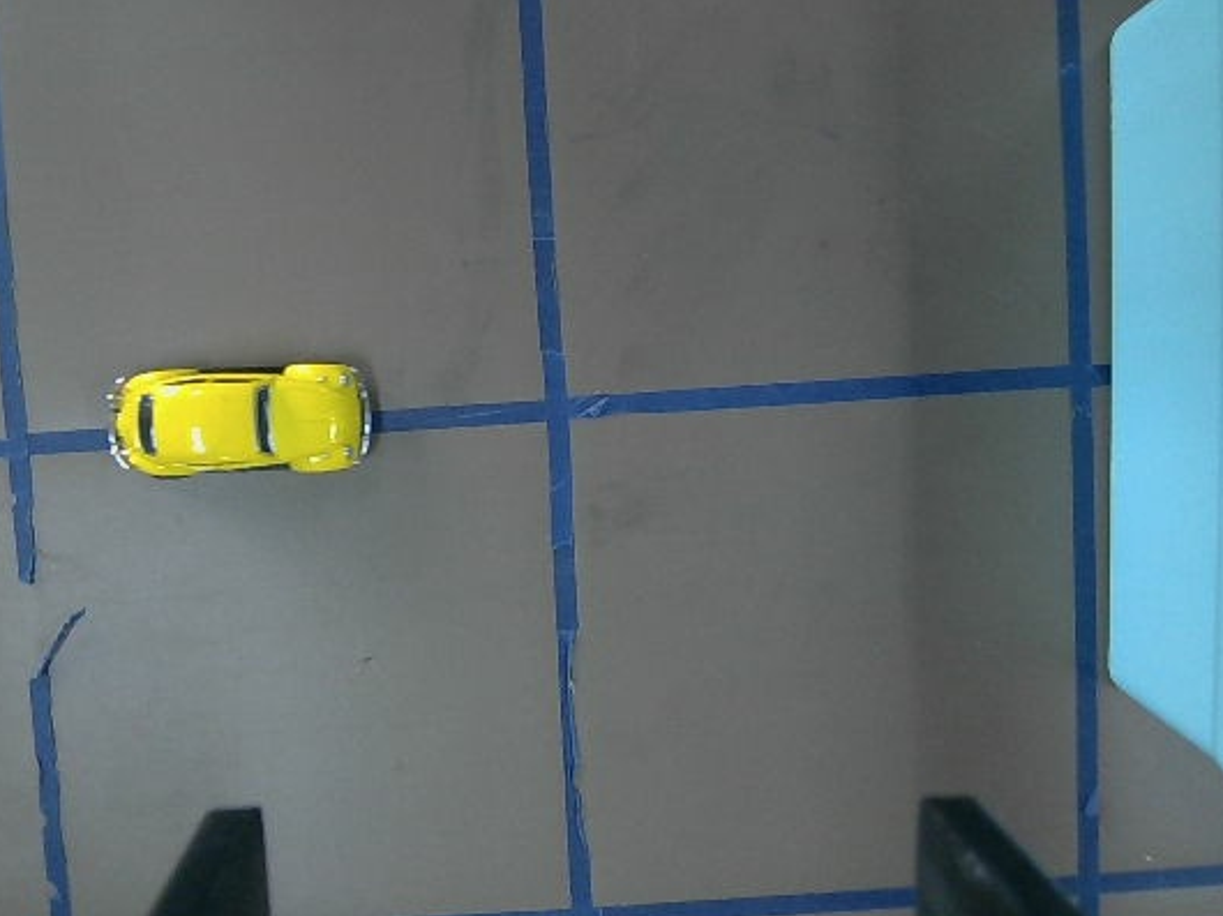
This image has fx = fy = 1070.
length estimate for the yellow beetle car	11.5 centimetres
